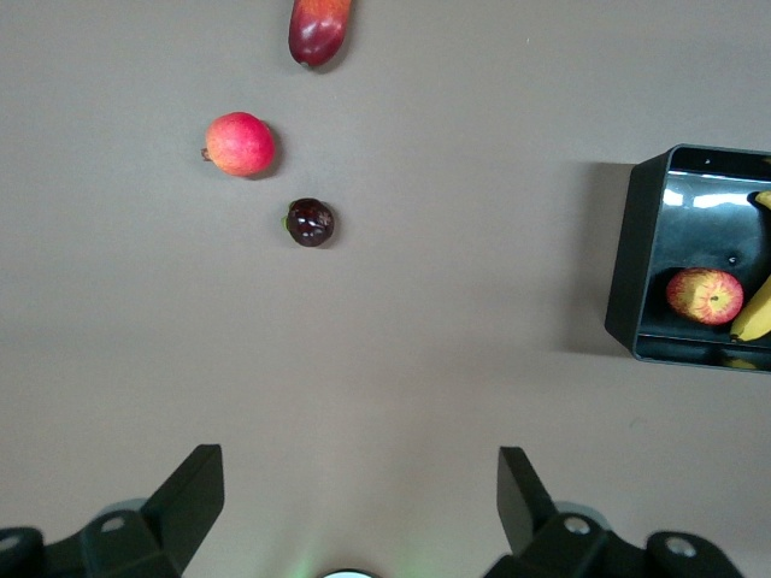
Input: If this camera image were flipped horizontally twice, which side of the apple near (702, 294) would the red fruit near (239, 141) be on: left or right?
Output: left
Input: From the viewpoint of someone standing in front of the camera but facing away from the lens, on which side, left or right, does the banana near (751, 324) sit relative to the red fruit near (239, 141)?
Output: right
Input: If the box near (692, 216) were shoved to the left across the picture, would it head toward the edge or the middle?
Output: the middle
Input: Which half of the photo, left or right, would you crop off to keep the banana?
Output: left
